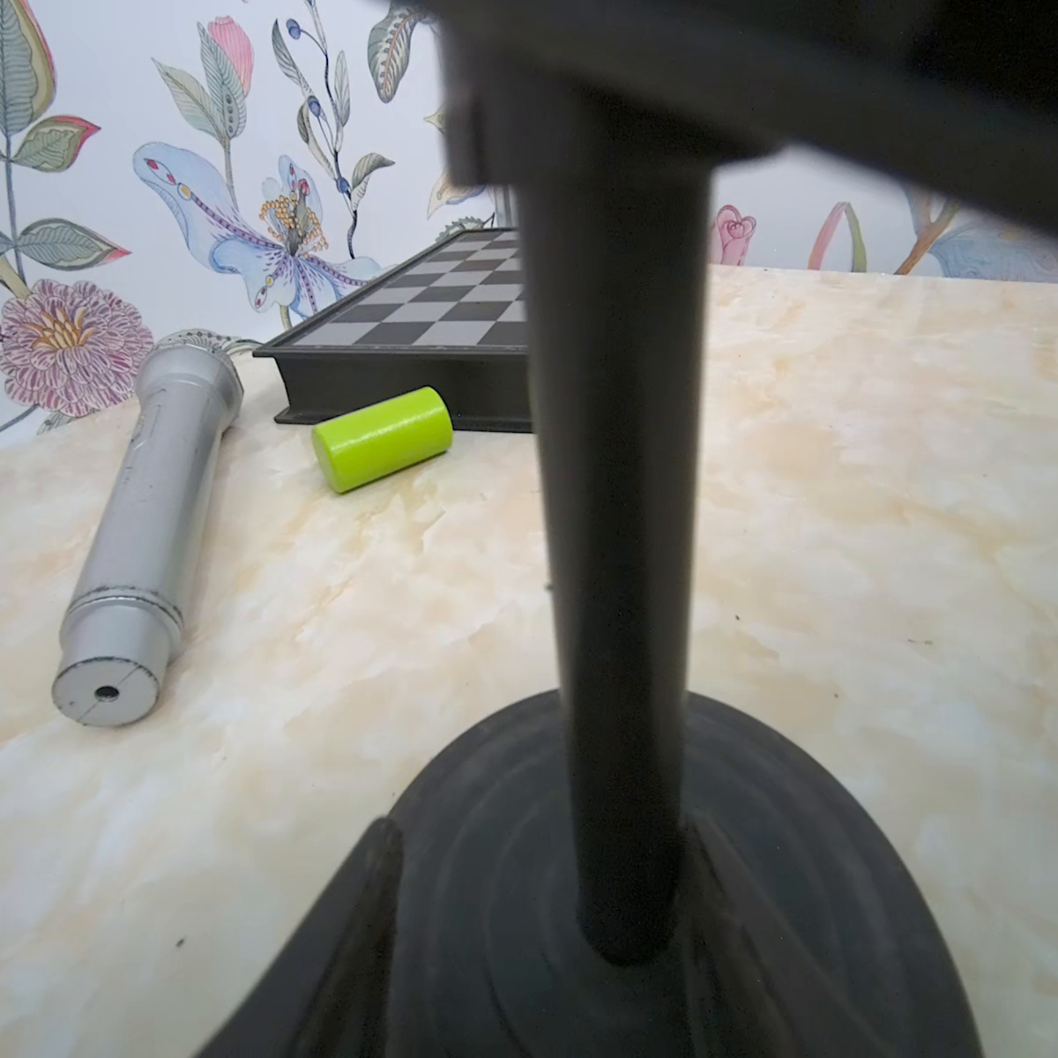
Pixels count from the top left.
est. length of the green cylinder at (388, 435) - 6 centimetres
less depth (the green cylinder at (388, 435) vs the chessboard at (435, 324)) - The green cylinder
